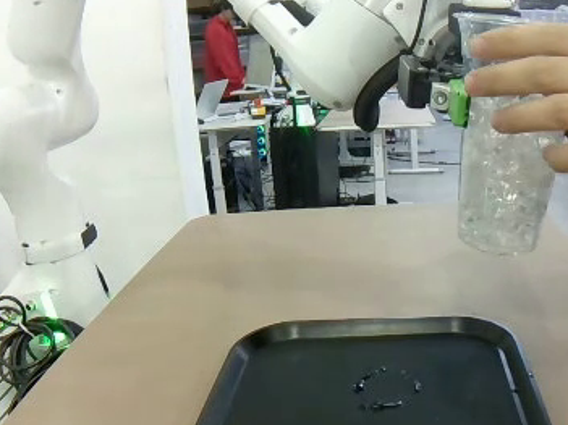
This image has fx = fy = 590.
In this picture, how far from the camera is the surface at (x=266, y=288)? Roughly 68.1 cm from the viewpoint.
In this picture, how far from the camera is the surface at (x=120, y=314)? Roughly 66.6 cm from the viewpoint.
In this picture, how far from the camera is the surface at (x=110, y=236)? Roughly 202.7 cm from the viewpoint.
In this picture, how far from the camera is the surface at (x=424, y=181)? Roughly 423.5 cm from the viewpoint.
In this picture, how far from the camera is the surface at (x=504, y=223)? Roughly 36.2 cm from the viewpoint.
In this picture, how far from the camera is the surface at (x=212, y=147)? Roughly 312.3 cm from the viewpoint.
